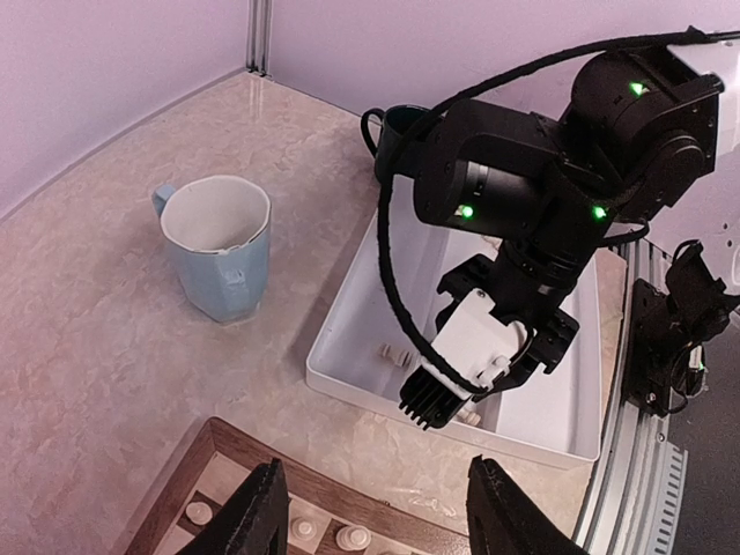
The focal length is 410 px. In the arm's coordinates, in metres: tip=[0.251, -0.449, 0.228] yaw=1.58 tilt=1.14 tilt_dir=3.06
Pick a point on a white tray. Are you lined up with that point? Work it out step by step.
White tray: at (546, 421)
Where the gripper would land if lowered straight down: (324, 529)
Error right in the image ≈ 0.206 m
Error up in the image ≈ 0.090 m
Image right, in the arm's axes = (cos(yaw), sin(yaw)) = (cos(1.58), sin(1.58)) = (-0.009, 1.000)
Image up, in the arm's axes = (-sin(yaw), cos(yaw)) = (-1.000, -0.009)
Move = error right · image right + error up · image up = 0.206 · (-0.009, 1.000) + 0.090 · (-1.000, -0.009) = (-0.092, 0.205) m
Target = tip + move = (0.251, -0.449) + (-0.092, 0.205) = (0.159, -0.244) m
Distance to move = √((-0.092)² + 0.205²) = 0.225 m
Lined up (within 0.02 m)? 0.225 ≥ 0.02, so no
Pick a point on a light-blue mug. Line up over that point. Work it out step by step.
Light-blue mug: at (214, 220)
Where the gripper would land if lowered straight down: (324, 529)
Error right in the image ≈ -0.107 m
Error up in the image ≈ 0.223 m
Image right, in the arm's axes = (cos(yaw), sin(yaw)) = (cos(1.58), sin(1.58)) = (-0.009, 1.000)
Image up, in the arm's axes = (-sin(yaw), cos(yaw)) = (-1.000, -0.009)
Move = error right · image right + error up · image up = -0.107 · (-0.009, 1.000) + 0.223 · (-1.000, -0.009) = (-0.222, -0.109) m
Target = tip + move = (0.251, -0.449) + (-0.222, -0.109) = (0.029, -0.558) m
Distance to move = √((-0.222)² + (-0.109)²) = 0.247 m
Lined up before the move (within 0.02 m)? 0.247 ≥ 0.02, so no
